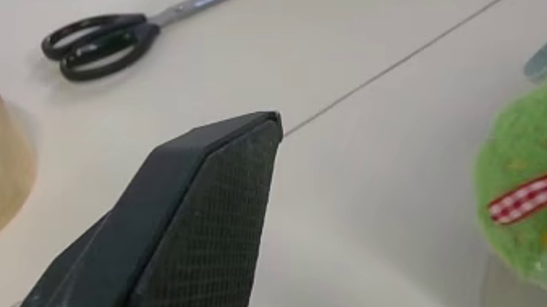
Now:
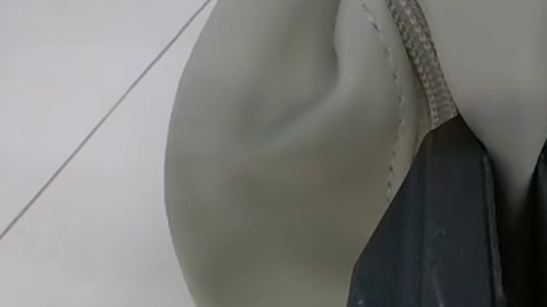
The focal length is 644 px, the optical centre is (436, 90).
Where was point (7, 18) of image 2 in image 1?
out of view
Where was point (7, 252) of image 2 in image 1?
hidden
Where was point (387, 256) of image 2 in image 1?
on the gripper
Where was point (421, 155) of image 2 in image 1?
on the gripper
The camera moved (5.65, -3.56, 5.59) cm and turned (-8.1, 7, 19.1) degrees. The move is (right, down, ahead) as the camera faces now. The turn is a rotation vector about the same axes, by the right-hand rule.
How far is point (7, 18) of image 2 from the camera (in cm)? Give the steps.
Match in image 1: out of view, so can't triangulate
Depth by eye ≈ 35.3 cm
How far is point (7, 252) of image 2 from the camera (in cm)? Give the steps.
Match in image 1: hidden, so can't triangulate
Depth by eye ≈ 25.7 cm
